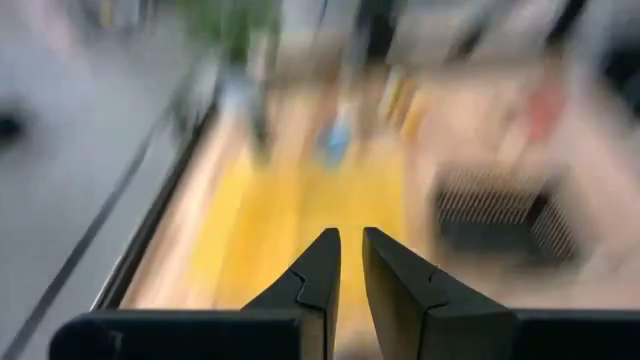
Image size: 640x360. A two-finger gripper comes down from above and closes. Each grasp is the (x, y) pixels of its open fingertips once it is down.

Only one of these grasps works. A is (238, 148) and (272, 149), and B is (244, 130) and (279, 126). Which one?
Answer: B

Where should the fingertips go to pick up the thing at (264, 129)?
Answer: [[248, 129], [275, 125]]

